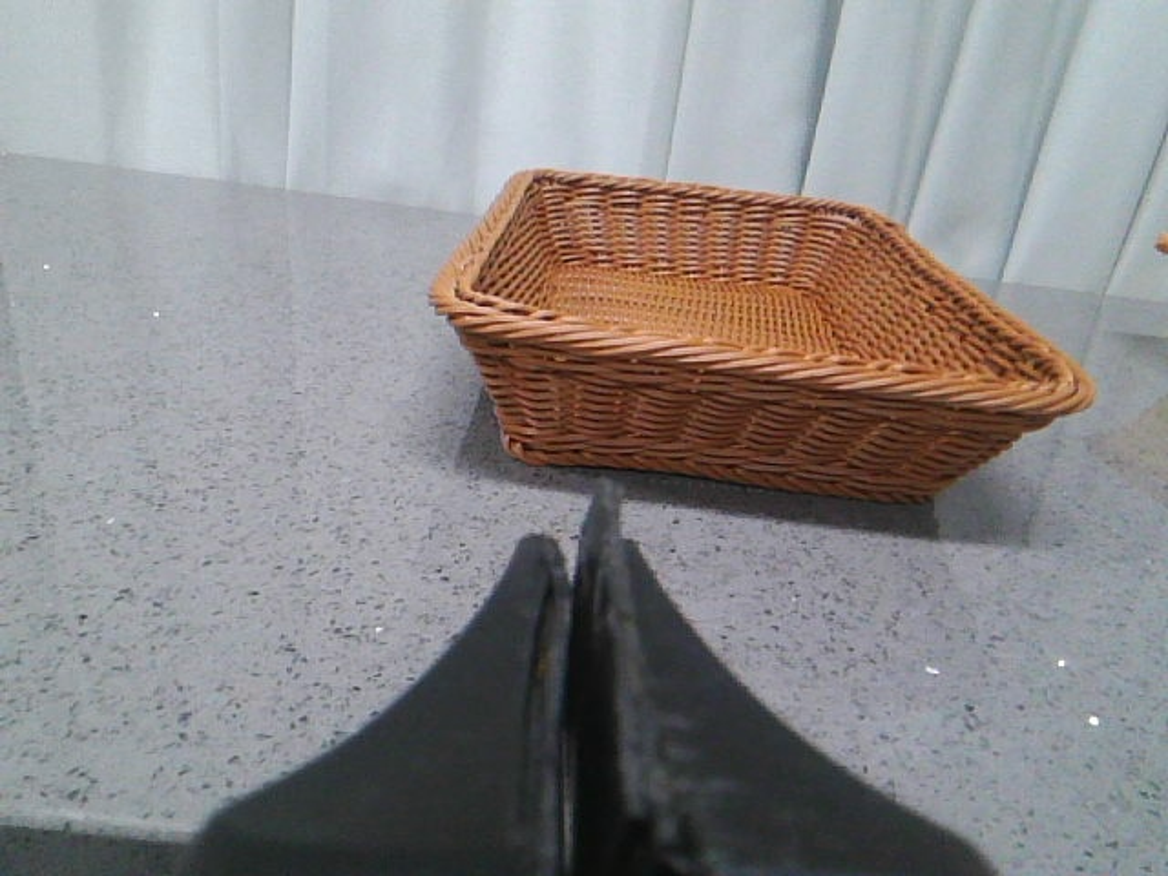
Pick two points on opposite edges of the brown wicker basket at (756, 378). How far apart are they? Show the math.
Actual span ≈ 23.1 cm
Edge pixels: (435, 304), (1082, 373)
Span in pixels = √((1082 − 435)² + (373 − 304)²) = 651 px
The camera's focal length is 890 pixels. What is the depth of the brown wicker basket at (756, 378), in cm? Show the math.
Depth = focal length × actual span / span in pixels = 890 × 23.1 / 651 = 31.6 cm
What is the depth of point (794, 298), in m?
0.581
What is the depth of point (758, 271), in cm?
60.6
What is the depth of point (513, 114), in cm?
73.6
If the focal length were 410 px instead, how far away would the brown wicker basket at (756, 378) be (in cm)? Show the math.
Depth = focal length × actual span / span in pixels = 410 × 23.1 / 651 = 14.5 cm
